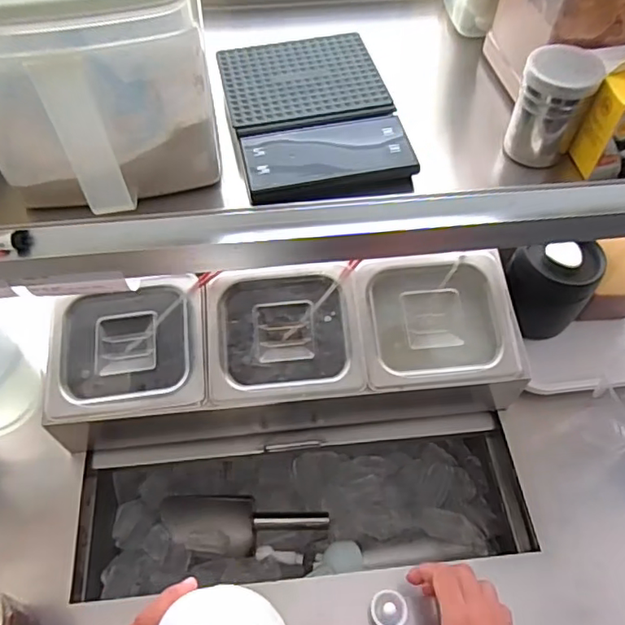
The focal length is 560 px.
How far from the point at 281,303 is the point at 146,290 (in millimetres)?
158

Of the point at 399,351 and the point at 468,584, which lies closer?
the point at 468,584

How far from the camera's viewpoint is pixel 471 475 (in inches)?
32.53

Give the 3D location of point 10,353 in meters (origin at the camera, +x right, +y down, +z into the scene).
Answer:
(-0.340, 0.046, 0.627)

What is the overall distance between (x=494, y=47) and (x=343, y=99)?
0.166 m

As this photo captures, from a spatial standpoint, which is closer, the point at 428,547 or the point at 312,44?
the point at 312,44

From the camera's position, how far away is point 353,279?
0.655 meters

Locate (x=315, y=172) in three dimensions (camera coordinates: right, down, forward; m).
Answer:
(0.002, -0.104, 0.417)

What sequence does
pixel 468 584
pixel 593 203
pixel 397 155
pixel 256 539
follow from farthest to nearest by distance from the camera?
1. pixel 256 539
2. pixel 468 584
3. pixel 593 203
4. pixel 397 155

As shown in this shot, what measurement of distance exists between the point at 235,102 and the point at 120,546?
0.640 meters

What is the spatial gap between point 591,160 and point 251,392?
391 millimetres

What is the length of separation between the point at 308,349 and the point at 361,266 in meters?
0.117

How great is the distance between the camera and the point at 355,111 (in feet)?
1.468

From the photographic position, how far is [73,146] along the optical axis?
0.334 meters

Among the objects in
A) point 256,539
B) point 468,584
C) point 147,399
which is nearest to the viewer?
point 468,584

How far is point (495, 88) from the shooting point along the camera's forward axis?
518 millimetres

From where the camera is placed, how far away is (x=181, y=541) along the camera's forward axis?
0.804m

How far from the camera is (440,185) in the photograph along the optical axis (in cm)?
66.9

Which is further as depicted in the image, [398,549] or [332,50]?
[398,549]

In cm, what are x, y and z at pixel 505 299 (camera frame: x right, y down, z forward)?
(22.9, -1.5, 66.6)

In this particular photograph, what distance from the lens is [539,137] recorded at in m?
0.432

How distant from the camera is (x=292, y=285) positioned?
2.189 feet

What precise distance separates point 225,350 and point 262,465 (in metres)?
0.305
